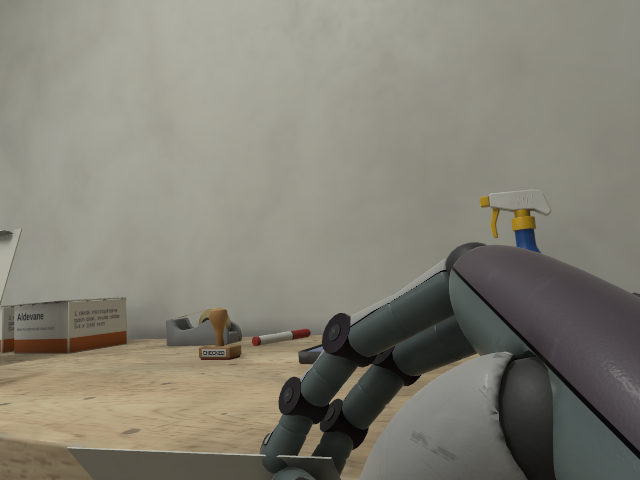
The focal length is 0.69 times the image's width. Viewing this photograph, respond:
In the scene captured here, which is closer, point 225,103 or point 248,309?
point 248,309

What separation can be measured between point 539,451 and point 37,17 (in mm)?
1910

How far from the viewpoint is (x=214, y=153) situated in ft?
3.69

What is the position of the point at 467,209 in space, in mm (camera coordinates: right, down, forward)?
(281, -58, 845)

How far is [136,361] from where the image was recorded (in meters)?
0.72

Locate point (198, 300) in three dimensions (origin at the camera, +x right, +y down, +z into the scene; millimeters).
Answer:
(-305, 152, 1113)

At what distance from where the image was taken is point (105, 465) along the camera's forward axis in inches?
7.78

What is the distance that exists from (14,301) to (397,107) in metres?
1.35

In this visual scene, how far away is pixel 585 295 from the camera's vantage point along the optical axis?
0.267ft

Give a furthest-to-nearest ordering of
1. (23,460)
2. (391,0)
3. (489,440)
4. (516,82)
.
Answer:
(391,0), (516,82), (23,460), (489,440)

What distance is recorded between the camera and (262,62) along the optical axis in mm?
1079

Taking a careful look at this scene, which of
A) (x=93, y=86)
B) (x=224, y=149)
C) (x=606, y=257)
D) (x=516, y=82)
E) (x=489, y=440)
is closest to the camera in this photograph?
(x=489, y=440)

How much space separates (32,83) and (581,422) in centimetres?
182.5

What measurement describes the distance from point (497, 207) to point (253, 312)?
0.60 meters

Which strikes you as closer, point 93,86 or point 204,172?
point 204,172

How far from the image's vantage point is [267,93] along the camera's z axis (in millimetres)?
1066

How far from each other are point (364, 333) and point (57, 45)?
5.550 feet

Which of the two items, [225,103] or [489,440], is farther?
[225,103]

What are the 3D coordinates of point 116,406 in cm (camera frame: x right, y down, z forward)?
(-18.9, 15.4, 41.1)

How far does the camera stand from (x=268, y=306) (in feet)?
3.35

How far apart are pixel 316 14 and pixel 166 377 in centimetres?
85.5

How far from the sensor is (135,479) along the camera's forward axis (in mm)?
198

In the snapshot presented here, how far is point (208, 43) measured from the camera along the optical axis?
115.9 cm
